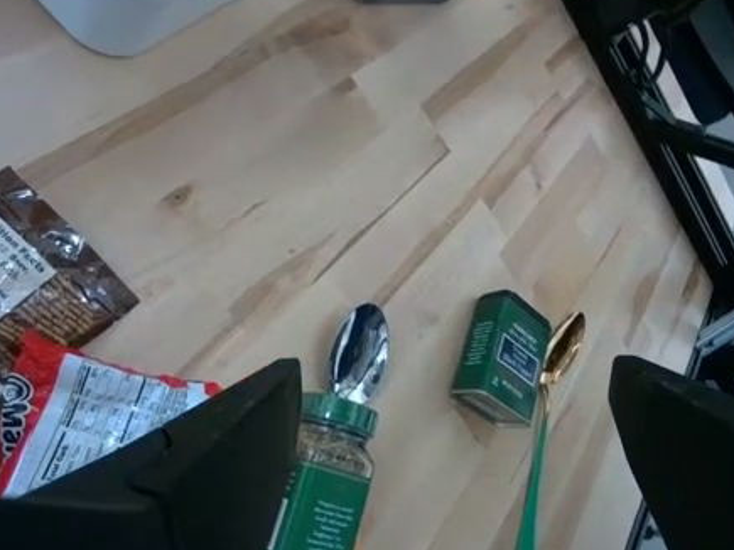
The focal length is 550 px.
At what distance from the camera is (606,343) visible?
0.498m

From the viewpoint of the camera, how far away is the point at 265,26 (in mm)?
347

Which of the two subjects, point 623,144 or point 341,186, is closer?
point 341,186

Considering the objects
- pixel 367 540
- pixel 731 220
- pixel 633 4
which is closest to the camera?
pixel 367 540

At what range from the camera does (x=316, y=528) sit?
25.6 centimetres

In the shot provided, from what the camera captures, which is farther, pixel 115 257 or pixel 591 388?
pixel 591 388

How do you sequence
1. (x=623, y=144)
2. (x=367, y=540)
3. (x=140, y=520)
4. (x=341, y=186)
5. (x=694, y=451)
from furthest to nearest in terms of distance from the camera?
1. (x=623, y=144)
2. (x=341, y=186)
3. (x=367, y=540)
4. (x=694, y=451)
5. (x=140, y=520)

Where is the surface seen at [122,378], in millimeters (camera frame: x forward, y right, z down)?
(236, -102, 44)

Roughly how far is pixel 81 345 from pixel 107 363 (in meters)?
0.022

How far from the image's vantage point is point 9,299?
235 mm

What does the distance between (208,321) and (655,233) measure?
0.514 metres

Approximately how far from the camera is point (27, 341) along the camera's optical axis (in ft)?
0.752

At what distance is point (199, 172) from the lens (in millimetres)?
304

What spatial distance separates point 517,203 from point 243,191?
0.243 meters

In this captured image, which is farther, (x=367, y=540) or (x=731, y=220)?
(x=731, y=220)

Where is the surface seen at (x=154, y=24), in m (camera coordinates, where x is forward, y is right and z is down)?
(0.260, -0.097, -0.115)

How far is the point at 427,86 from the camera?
0.422 meters

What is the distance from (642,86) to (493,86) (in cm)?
23.4

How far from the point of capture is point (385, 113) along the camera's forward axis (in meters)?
0.391

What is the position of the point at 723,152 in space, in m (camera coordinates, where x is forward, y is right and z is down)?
(0.561, 0.384, -0.132)

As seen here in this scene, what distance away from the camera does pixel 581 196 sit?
519 millimetres

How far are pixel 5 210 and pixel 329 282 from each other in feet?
0.542

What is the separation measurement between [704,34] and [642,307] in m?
0.914
